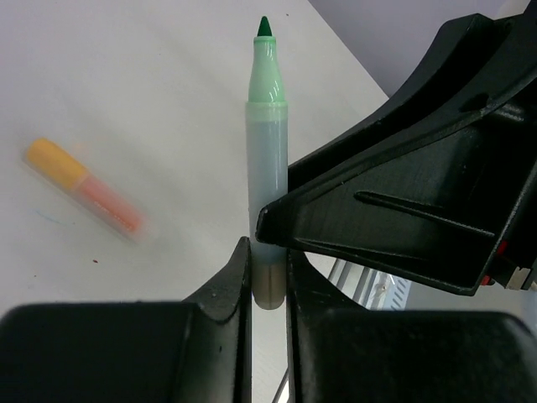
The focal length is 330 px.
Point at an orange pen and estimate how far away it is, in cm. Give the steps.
Location: (51, 159)
Opposite edges: (77, 200), (95, 177)
Apparent size = √((95 - 77)² + (200 - 177)²) = 29 px
True size ≈ 2.4 cm
Distance = focal length × true size / apparent size = 330 × 2.4 / 29 = 27.3 cm
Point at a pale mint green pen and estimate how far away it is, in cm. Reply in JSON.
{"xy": [265, 105], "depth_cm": 10.5}
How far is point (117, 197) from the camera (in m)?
0.275
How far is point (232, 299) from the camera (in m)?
0.081
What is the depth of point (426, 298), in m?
0.499
